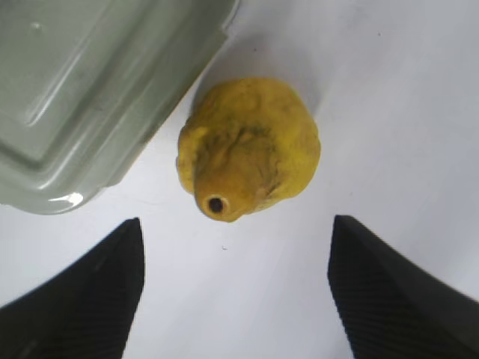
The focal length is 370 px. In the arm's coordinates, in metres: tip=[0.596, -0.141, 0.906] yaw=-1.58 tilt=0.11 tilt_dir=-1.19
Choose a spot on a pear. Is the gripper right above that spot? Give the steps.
Pear: pixel (251, 149)
Spot straight below the gripper: (232, 218)
Error right in the picture ≈ 0.010 m
Error up in the picture ≈ 0.020 m
Picture right, in the arm's axes = (cos(yaw), sin(yaw)) = (cos(-1.58), sin(-1.58)) = (-0.009, -1.000)
Picture up, in the arm's axes = (-sin(yaw), cos(yaw)) = (1.000, -0.009)
Move = error right * picture right + error up * picture up = 0.010 * (-0.009, -1.000) + 0.020 * (1.000, -0.009) = (0.020, -0.010) m
Target = tip + move = (0.596, -0.141) + (0.020, -0.010) = (0.616, -0.151) m
Length of the move = sqrt(0.020^2 + (-0.010)^2) = 0.022 m
Lined up (within 0.02 m)? 0.022 >= 0.02, so no
